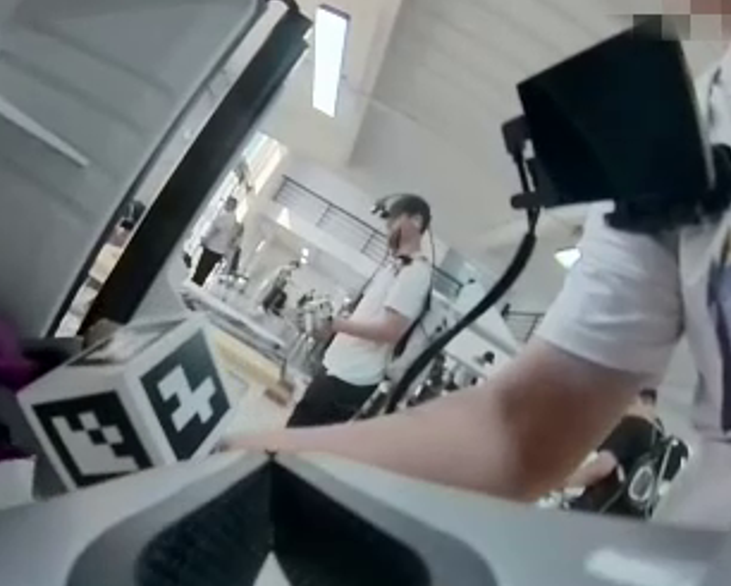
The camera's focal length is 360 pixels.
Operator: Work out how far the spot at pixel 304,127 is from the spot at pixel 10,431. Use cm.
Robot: approx 382.8 cm
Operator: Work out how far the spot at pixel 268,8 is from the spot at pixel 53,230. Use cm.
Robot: approx 26.4 cm
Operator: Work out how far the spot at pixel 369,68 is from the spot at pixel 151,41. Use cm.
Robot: approx 237.4 cm
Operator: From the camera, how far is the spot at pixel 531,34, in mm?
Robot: I'd say 1622 mm.
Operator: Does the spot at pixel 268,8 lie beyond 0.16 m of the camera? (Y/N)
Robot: Y
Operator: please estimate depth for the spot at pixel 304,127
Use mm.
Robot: About 3505 mm from the camera.
